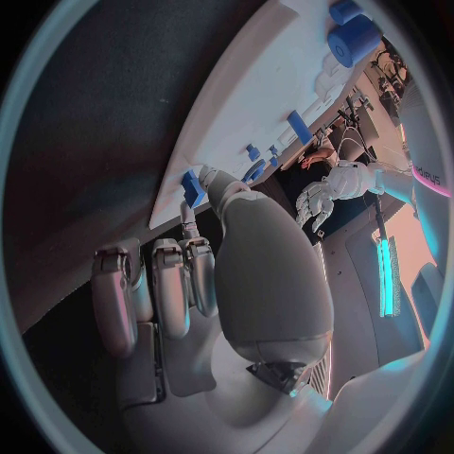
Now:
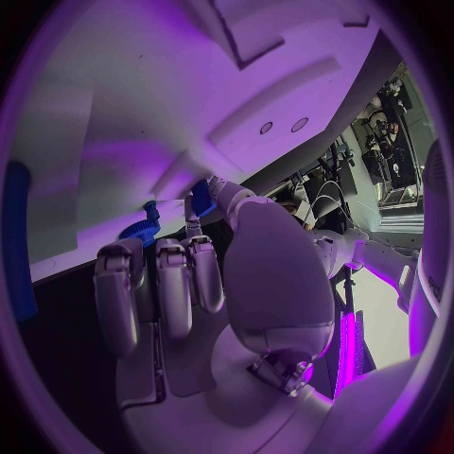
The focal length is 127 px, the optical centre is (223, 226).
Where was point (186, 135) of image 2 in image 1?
[299, 114]
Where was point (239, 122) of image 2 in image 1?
[312, 109]
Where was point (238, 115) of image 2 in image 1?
[312, 106]
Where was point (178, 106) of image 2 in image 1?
[303, 107]
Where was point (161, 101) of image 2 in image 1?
[302, 106]
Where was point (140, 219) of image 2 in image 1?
[261, 158]
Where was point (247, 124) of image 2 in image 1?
[314, 109]
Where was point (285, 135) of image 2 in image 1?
[322, 108]
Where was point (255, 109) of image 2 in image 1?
[317, 104]
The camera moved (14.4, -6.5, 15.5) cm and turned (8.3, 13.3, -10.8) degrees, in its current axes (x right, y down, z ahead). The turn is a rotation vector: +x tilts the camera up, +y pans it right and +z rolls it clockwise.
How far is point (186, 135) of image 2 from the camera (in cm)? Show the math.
Same point in image 1: (299, 114)
Lens distortion: too large to triangulate
Estimated depth ≈ 7.3 cm
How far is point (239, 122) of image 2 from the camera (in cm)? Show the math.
Same point in image 1: (312, 109)
Lens distortion: too large to triangulate
Estimated depth ≈ 7.6 cm
